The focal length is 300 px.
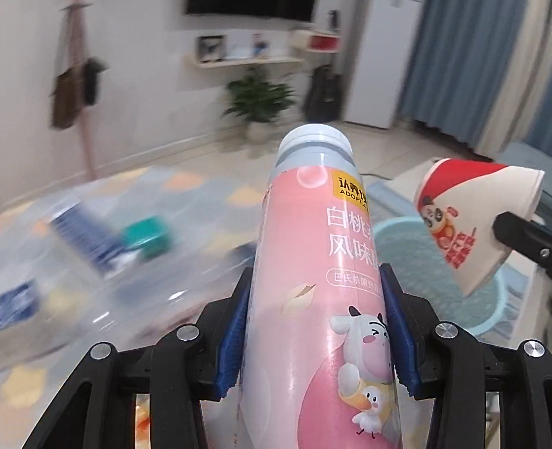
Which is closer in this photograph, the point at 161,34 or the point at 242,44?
the point at 161,34

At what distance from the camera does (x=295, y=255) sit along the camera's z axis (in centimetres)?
9.8

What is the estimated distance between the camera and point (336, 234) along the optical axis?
101 millimetres

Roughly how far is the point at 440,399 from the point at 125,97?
1782 mm

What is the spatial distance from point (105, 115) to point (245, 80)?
0.964 m

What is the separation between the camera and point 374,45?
2.101 m

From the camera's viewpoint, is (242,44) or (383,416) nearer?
(383,416)

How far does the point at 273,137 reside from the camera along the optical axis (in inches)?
85.72

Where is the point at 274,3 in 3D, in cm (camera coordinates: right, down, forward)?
(-6.2, -142.6, 161.6)

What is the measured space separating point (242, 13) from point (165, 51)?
20.75 inches

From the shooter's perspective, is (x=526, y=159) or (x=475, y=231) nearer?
(x=475, y=231)

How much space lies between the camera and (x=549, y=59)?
1398 millimetres

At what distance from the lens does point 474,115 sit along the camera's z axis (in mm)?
2126

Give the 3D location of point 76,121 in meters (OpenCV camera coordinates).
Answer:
(-0.935, -0.432, 1.120)

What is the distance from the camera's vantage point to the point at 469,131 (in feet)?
7.341

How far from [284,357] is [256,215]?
291 mm

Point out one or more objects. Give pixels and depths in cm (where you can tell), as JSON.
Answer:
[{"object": "pink yogurt-drink bottle", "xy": [318, 291], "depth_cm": 8.8}, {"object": "bin", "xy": [411, 265], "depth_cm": 57.1}, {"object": "patterned cloth", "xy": [21, 366]}]

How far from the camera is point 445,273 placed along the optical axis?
1.775ft
